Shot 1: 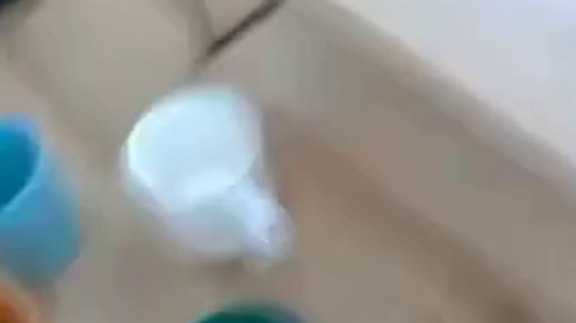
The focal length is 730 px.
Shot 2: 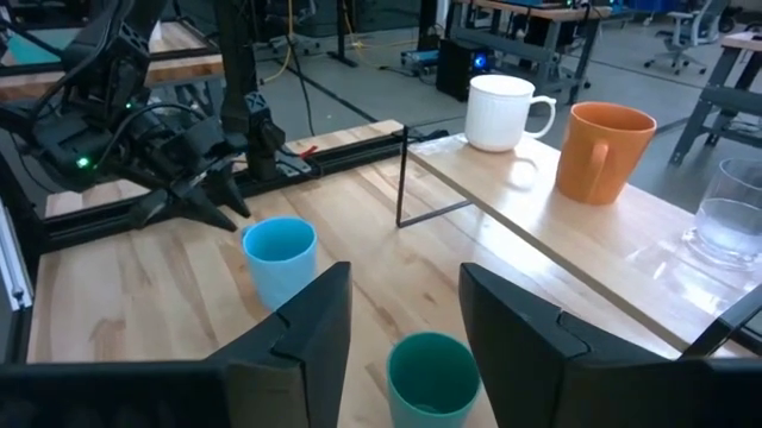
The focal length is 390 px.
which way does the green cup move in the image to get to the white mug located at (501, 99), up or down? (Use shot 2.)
Up

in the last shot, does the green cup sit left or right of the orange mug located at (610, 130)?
Left

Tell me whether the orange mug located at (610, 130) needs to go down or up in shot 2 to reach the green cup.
Down

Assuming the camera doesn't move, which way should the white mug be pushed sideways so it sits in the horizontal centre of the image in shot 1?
Right

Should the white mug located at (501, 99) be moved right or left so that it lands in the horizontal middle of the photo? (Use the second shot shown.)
Left

